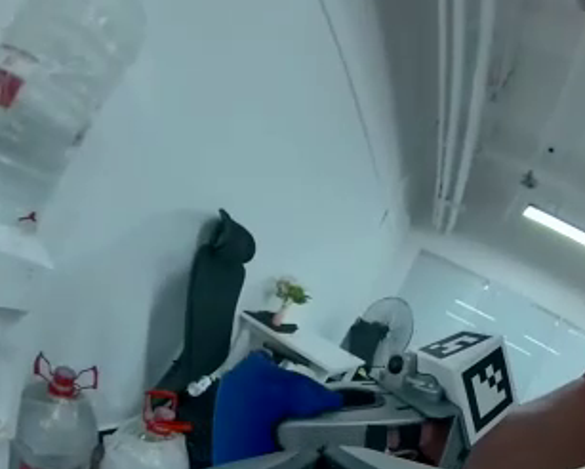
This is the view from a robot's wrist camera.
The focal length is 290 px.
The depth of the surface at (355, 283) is three hundred seventeen centimetres.
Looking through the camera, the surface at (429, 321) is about three hundred eighty-nine centimetres away.
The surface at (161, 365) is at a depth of one hundred nineteen centimetres.
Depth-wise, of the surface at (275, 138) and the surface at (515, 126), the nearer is the surface at (275, 138).
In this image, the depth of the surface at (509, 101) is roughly two hundred seventy-nine centimetres.
